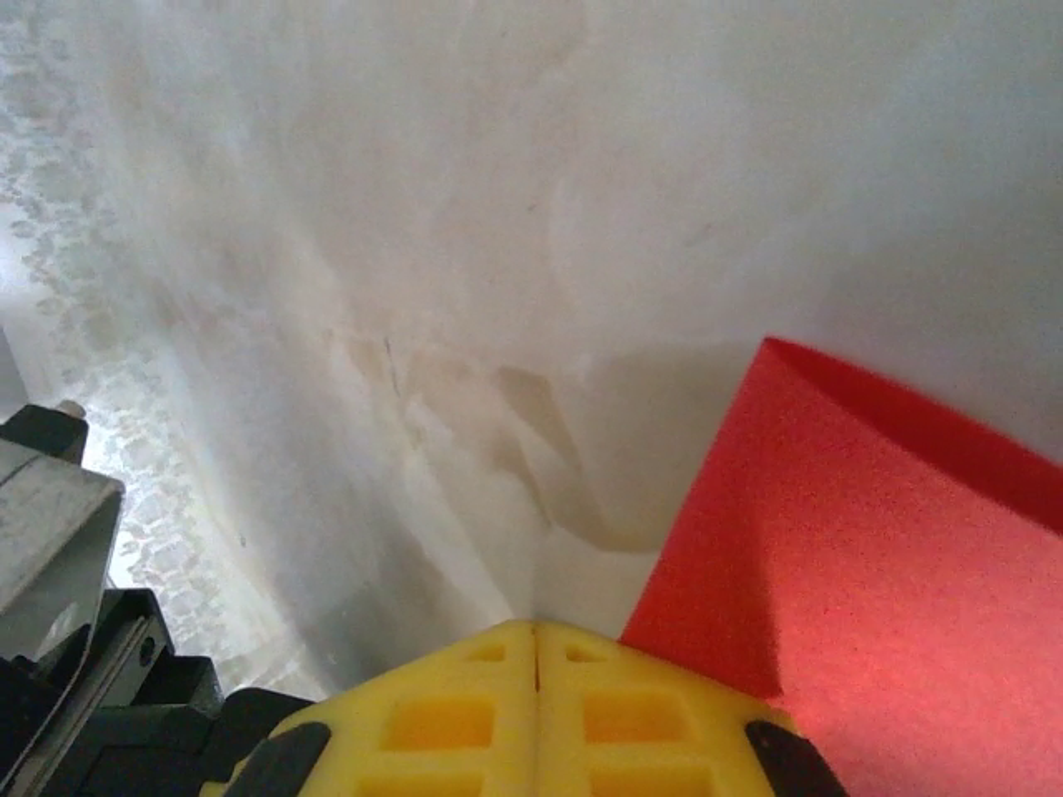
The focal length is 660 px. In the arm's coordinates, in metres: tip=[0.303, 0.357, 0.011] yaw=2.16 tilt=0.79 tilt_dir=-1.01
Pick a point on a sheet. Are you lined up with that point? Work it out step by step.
Sheet: pixel (864, 548)
Where the gripper would land, going straight down: (544, 646)
Offset right in the picture ≈ 0.037 m
Offset up in the picture ≈ 0.037 m
Picture right, in the arm's axes = (cos(yaw), sin(yaw)) = (cos(2.16), sin(2.16)) = (-0.556, 0.831)
Picture up, in the arm's axes = (-sin(yaw), cos(yaw)) = (-0.831, -0.556)
Move = offset right · picture right + offset up · picture up = 0.037 · (-0.556, 0.831) + 0.037 · (-0.831, -0.556) = (-0.051, 0.010) m
Target = tip + move = (0.303, 0.357) + (-0.051, 0.010) = (0.252, 0.367) m
Length of the move = √((-0.051)² + 0.010²) = 0.052 m
Lined up (within 0.02 m)? 0.052 ≥ 0.02, so no
